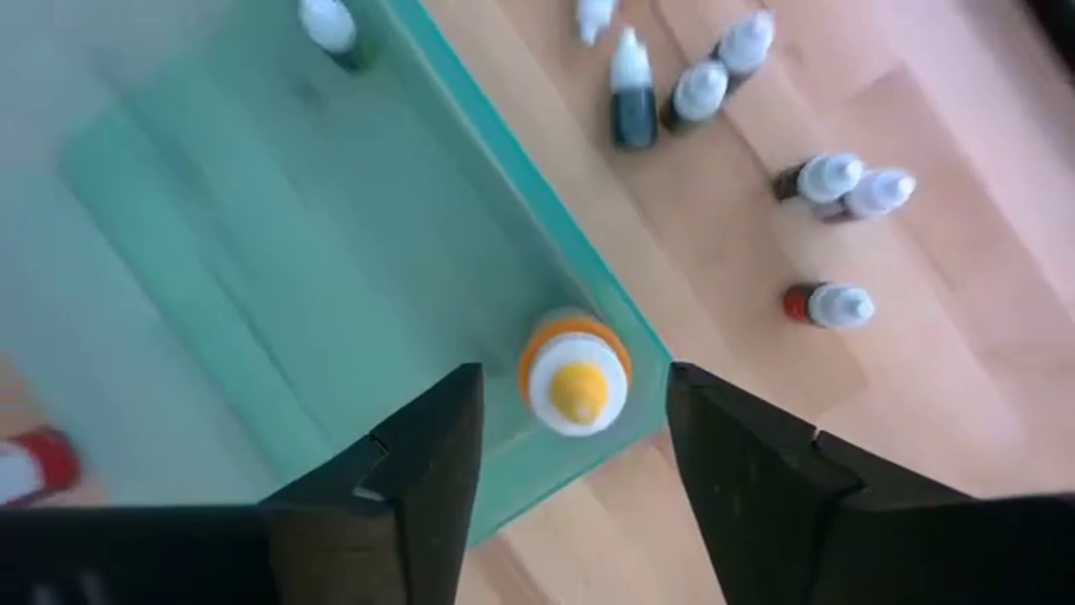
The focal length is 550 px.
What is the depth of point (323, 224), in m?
0.247
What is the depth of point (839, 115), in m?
0.238
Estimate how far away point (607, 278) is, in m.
0.244
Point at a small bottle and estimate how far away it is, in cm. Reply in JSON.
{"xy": [696, 98], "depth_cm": 20.3}
